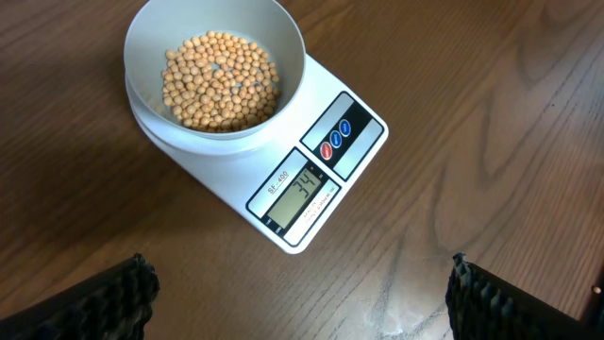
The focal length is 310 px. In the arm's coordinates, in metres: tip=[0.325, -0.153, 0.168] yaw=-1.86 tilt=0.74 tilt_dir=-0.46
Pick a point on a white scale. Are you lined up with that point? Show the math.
White scale: at (281, 173)
Where the gripper would land, going straight down: (271, 263)
Gap right in the picture ≈ 0.004 m
Gap up in the picture ≈ 0.074 m
Picture right, in the arm's axes = (cos(yaw), sin(yaw)) = (cos(-1.86), sin(-1.86)) = (-0.285, -0.958)
Picture up, in the arm's axes = (-sin(yaw), cos(yaw)) = (0.958, -0.285)
Move = gap right × picture right + gap up × picture up = 0.004 × (-0.285, -0.958) + 0.074 × (0.958, -0.285) = (0.070, -0.025) m
New position = tip + move = (0.325, -0.153) + (0.070, -0.025) = (0.395, -0.178) m
Length of the move = √(0.070² + (-0.025)²) = 0.074 m
Lined up (within 0.02 m)? 0.074 ≥ 0.02, so no
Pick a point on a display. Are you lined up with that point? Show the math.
Display: at (305, 184)
Where the gripper would land, going straight down: (271, 263)
Gap right in the picture ≈ 0.025 m
Gap up in the picture ≈ 0.066 m
Picture right, in the arm's axes = (cos(yaw), sin(yaw)) = (cos(-1.86), sin(-1.86)) = (-0.285, -0.958)
Picture up, in the arm's axes = (-sin(yaw), cos(yaw)) = (0.958, -0.285)
Move = gap right × picture right + gap up × picture up = 0.025 × (-0.285, -0.958) + 0.066 × (0.958, -0.285) = (0.056, -0.043) m
New position = tip + move = (0.325, -0.153) + (0.056, -0.043) = (0.381, -0.196) m
Length of the move = √(0.056² + (-0.043)²) = 0.071 m
Lined up (within 0.02 m)? 0.071 ≥ 0.02, so no
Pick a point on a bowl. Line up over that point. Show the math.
Bowl: at (171, 20)
Where the gripper would land, going straight down: (271, 263)
Gap right in the picture ≈ -0.086 m
Gap up in the picture ≈ 0.175 m
Picture right, in the arm's axes = (cos(yaw), sin(yaw)) = (cos(-1.86), sin(-1.86)) = (-0.285, -0.958)
Picture up, in the arm's axes = (-sin(yaw), cos(yaw)) = (0.958, -0.285)
Move = gap right × picture right + gap up × picture up = -0.086 × (-0.285, -0.958) + 0.175 × (0.958, -0.285) = (0.192, 0.033) m
New position = tip + move = (0.325, -0.153) + (0.192, 0.033) = (0.517, -0.120) m
Length of the move = √(0.192² + 0.033²) = 0.195 m
Lined up before the move (within 0.02 m)? 0.195 ≥ 0.02, so no
